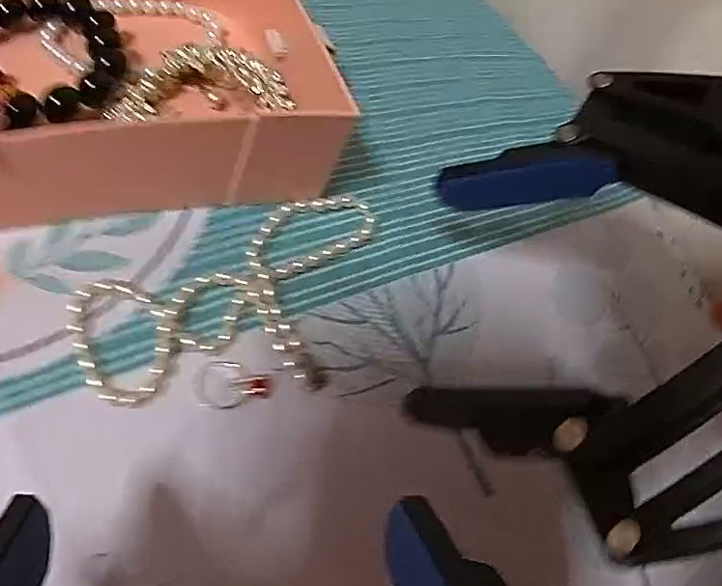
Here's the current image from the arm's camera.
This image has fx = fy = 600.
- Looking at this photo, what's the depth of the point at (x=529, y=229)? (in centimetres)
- 27.2 cm from the camera.
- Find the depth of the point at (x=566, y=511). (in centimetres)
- Its depth is about 21.0 cm.
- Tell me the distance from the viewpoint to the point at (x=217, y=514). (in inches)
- Roughly 6.4 in.
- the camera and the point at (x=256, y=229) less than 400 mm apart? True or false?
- True
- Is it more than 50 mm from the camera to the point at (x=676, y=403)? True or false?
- True
